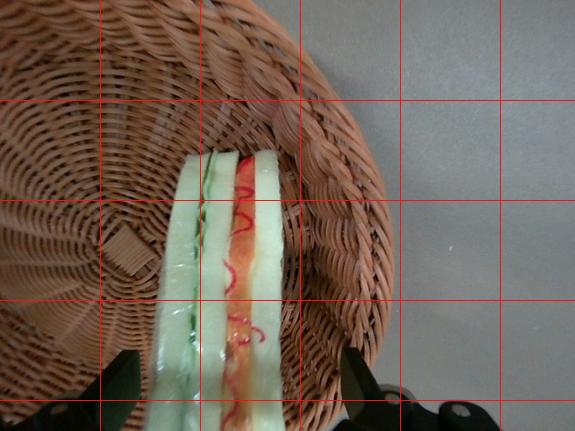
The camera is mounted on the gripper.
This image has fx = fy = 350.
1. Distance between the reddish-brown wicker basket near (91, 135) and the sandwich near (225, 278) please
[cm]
11.6cm.
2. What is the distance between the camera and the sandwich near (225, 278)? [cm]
14.0cm.
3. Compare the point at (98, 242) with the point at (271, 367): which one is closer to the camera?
The point at (271, 367).
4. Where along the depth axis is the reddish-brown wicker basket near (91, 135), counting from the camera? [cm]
18.6cm.
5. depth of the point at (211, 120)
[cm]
17.5cm.
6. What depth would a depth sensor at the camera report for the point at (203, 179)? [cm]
16.3cm.
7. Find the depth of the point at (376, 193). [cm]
14.4cm.
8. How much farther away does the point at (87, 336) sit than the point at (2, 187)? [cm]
3.1cm.
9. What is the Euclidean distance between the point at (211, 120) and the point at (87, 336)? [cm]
17.0cm.
